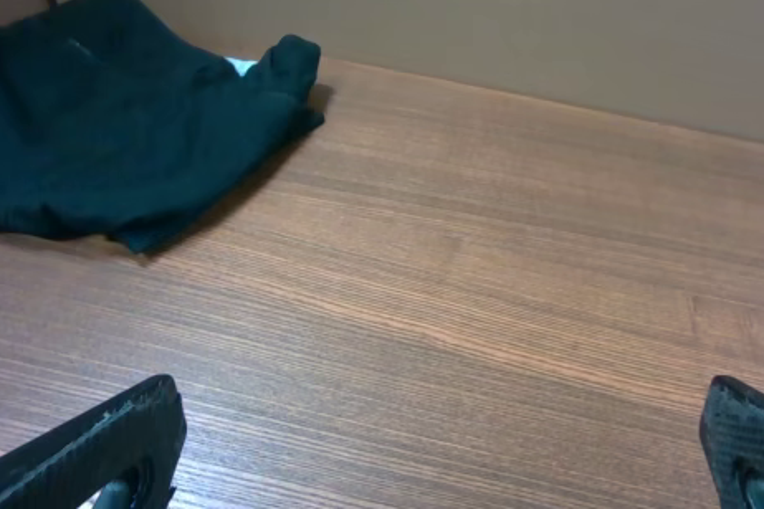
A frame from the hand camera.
**Question:** How much does the wrist need to advance for the fingertips to be even with the dark blue cloth near (95, 126)? Measure in cm. Spell it out.
**Answer:** thirty-four centimetres

**Question:** Check: the dark blue cloth near (95, 126) lies to the left of the end effector? Yes or no?
**Answer:** yes

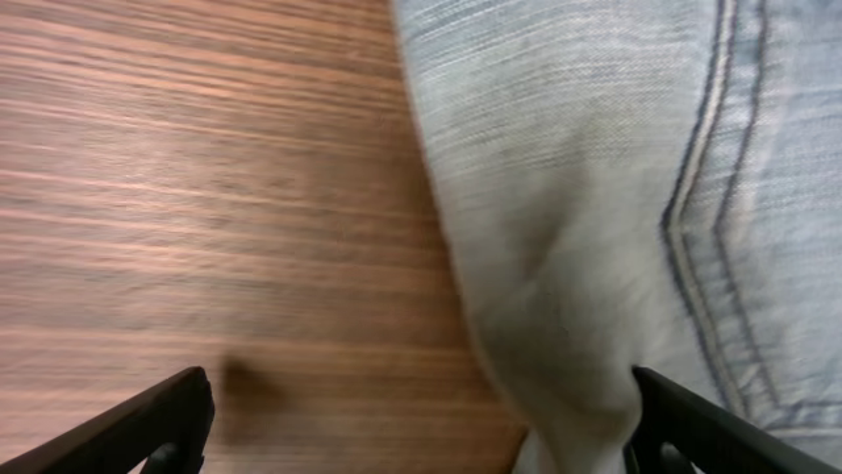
**Question:** How much does the wrist need to advance for the fingertips to be even with the denim near (629, 120)? Measure in cm. Spell it out.
**Answer:** five centimetres

**Question:** Check: the denim near (629, 120) lies to the left of the end effector? Yes or no?
**Answer:** no

